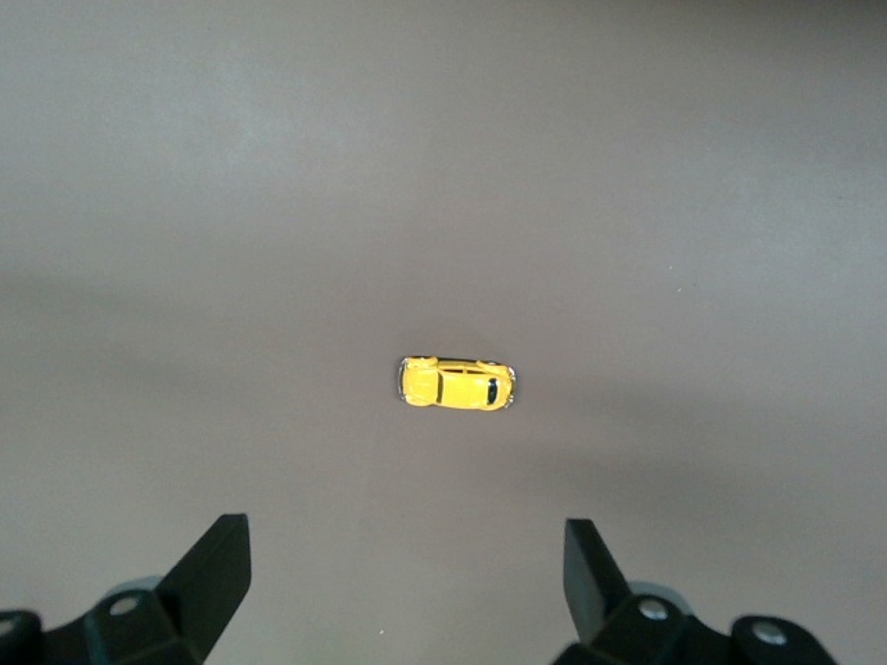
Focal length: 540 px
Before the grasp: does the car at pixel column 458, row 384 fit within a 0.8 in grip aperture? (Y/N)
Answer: N
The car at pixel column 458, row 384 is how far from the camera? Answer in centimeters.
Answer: About 50.1 cm from the camera.
